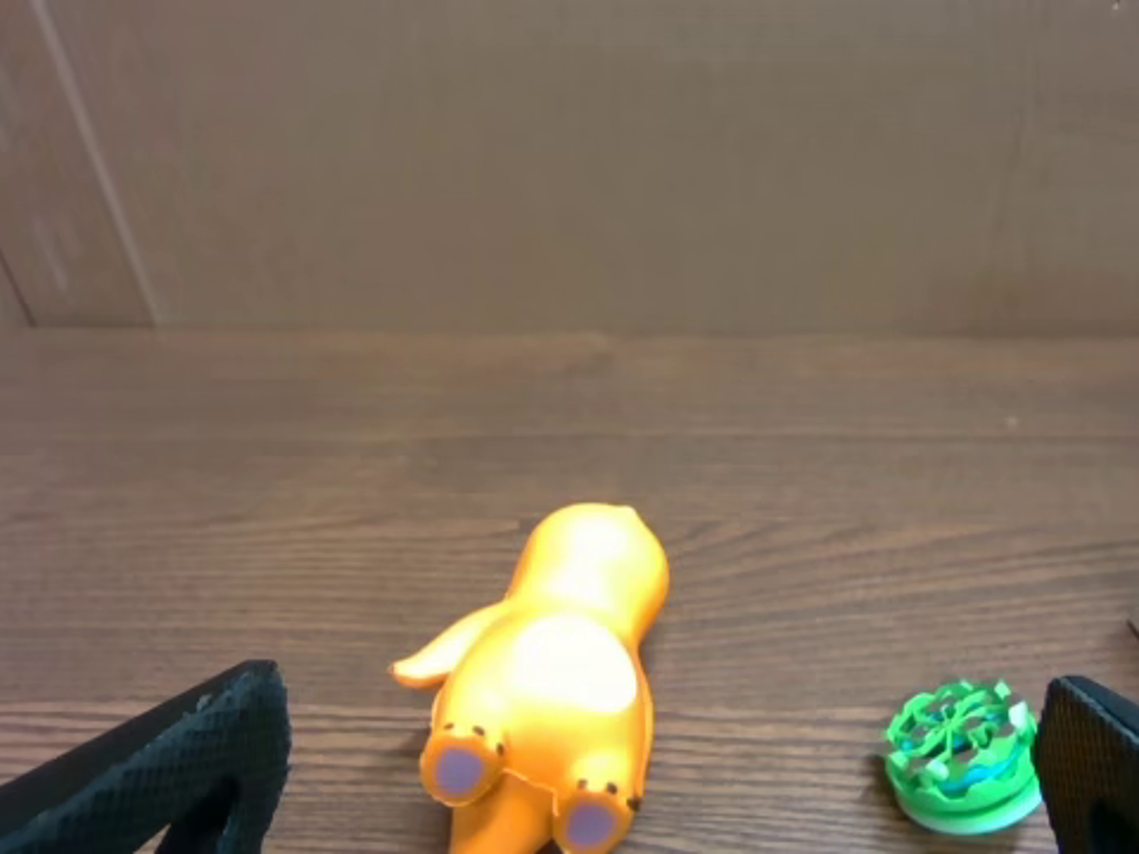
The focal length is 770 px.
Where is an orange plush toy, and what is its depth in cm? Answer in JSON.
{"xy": [535, 757], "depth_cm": 20.9}
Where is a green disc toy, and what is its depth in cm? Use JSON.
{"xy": [962, 731], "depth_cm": 24.7}
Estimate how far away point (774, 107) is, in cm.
52.3
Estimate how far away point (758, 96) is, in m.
0.519
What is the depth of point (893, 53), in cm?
50.4
